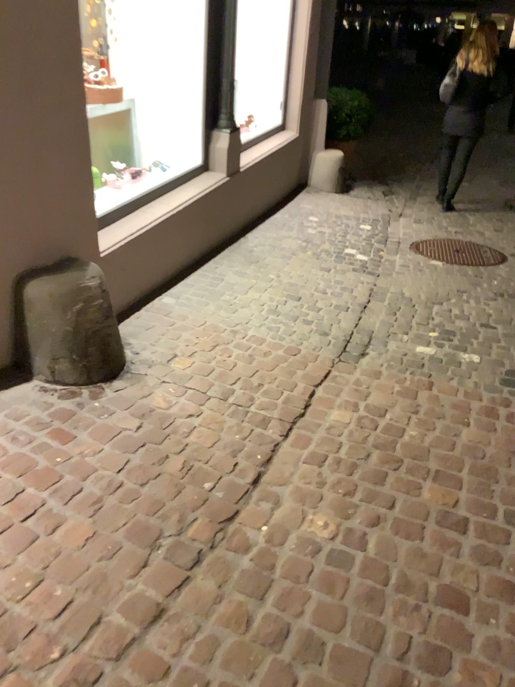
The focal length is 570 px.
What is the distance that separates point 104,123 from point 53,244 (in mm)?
2002

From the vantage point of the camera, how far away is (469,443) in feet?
7.19

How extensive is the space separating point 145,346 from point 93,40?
2101 millimetres

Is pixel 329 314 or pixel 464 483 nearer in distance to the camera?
pixel 464 483

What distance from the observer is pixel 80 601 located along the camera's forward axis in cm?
145

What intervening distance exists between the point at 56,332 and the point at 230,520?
1.04 meters

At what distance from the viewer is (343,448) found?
7.00 ft

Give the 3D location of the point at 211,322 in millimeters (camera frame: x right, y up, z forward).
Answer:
(-237, 75, 3018)

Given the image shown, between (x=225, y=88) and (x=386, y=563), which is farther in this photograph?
(x=225, y=88)

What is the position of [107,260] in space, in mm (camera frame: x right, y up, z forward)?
(-730, 370, 2770)

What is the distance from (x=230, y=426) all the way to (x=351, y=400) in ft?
1.89

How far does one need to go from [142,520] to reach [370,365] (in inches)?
56.3

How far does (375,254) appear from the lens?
4324 mm

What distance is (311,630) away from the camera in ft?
4.64

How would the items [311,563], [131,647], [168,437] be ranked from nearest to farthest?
[131,647] < [311,563] < [168,437]

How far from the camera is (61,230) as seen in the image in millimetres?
2348

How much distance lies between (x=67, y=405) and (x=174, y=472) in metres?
0.55

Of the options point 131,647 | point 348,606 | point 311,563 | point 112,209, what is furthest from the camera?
point 112,209

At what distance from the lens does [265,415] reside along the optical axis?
7.52 ft

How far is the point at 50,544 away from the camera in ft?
5.23

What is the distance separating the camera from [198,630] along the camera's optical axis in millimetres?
1403

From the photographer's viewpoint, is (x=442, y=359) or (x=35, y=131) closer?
(x=35, y=131)

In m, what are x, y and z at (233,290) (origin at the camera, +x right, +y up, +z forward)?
(-0.14, 0.28, 3.46)
